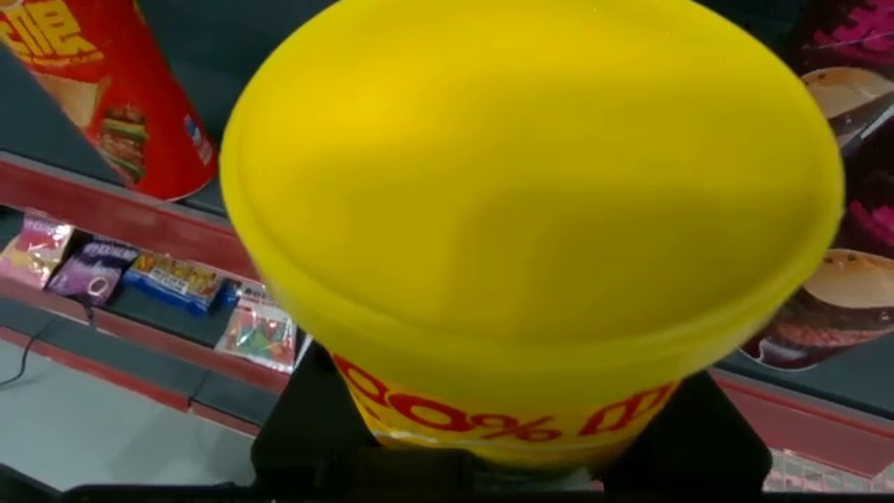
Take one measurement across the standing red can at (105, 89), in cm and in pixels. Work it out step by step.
Actual span ≈ 6.2 cm
Opposite edges: (72, 119), (157, 45)
Span in pixels = √((157 − 72)² + (119 − 45)²) = 113 px
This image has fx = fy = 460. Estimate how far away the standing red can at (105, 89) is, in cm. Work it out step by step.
Distance = focal length × actual span ÷ span in pixels = 460 × 6.2 ÷ 113 = 25.2 cm
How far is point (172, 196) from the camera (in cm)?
31.8
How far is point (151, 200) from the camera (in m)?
0.321
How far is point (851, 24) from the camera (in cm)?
24.3
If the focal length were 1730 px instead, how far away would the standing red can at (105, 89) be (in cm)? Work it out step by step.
Distance = focal length × actual span ÷ span in pixels = 1730 × 6.2 ÷ 113 = 94.9 cm
